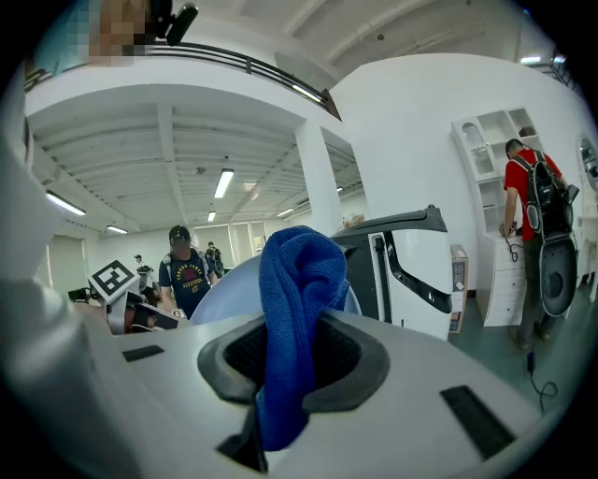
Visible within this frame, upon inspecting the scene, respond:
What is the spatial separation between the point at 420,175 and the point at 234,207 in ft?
15.999

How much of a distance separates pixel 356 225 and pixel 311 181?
90.0cm

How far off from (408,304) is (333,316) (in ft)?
2.222

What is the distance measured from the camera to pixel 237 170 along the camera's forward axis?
254.1cm

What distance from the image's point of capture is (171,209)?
10.238 ft

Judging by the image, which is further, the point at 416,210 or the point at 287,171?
the point at 287,171

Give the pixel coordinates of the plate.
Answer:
(224, 294)

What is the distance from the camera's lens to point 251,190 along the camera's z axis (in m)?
3.596

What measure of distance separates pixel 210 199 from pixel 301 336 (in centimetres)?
429.4

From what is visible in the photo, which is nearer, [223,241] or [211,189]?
[211,189]

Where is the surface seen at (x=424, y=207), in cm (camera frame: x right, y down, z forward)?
(147.1, -34.4, 127.6)

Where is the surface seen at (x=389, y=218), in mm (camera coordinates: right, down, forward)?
(442, -89, 601)

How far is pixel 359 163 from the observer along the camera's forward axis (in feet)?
6.081

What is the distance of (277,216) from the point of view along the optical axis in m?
5.308

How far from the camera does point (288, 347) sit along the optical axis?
69mm

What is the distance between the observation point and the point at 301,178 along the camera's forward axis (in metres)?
3.446

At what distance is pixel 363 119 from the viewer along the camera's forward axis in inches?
63.51

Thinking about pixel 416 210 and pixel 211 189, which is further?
pixel 211 189

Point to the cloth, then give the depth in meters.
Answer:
(294,319), 0.078 meters
